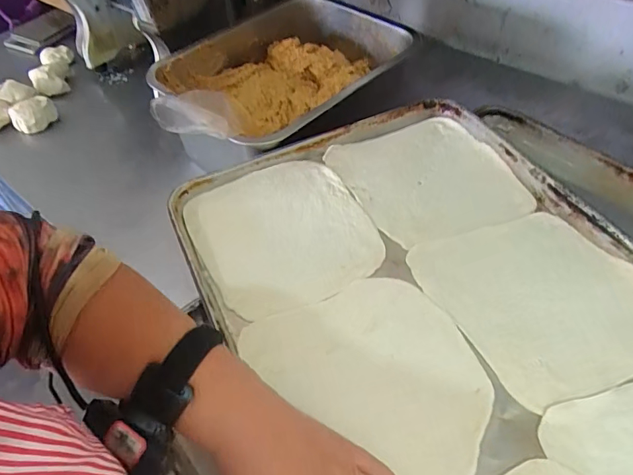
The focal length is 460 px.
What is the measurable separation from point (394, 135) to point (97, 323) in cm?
46.0

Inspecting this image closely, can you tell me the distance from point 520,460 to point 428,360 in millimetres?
99

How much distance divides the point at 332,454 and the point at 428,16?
1.026 m

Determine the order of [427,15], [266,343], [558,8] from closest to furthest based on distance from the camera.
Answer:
[266,343]
[558,8]
[427,15]

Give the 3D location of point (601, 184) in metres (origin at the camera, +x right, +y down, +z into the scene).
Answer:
(0.362, -0.068, 0.613)

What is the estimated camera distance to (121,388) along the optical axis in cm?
30.4

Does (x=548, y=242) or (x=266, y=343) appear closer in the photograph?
(x=266, y=343)

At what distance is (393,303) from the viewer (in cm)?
45.7

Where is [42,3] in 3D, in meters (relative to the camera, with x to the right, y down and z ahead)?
(-0.637, -0.544, 1.023)

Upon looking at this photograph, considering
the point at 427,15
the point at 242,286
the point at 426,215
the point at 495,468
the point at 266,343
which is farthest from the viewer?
the point at 427,15

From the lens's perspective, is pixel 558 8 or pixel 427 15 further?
pixel 427 15

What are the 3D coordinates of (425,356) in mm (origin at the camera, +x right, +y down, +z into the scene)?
(97, 107, 418)

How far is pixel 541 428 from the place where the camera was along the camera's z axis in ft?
1.257

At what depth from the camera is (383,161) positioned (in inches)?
23.37

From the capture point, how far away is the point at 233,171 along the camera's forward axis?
55.3cm

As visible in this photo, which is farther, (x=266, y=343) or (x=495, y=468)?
(x=266, y=343)

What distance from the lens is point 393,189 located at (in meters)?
0.555

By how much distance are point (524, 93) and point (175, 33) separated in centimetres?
63.9

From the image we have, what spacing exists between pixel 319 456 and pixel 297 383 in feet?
0.336

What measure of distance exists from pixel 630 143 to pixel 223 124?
0.667 metres

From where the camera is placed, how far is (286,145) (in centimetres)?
57.7

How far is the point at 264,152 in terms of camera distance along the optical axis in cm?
57.7

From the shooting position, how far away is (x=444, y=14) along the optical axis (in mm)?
1035
